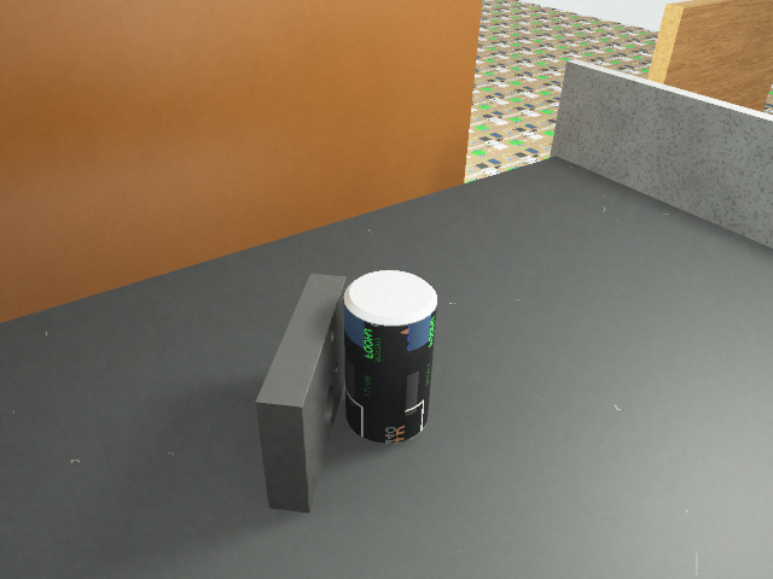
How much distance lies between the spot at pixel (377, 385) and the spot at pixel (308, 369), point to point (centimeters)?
6.4
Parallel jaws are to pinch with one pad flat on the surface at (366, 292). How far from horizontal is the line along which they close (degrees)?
90
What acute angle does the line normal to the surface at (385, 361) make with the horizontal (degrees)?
0
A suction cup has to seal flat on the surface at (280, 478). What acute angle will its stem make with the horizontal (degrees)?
0
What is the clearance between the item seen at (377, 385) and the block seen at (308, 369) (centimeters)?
0.8
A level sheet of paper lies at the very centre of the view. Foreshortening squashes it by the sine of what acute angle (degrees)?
34
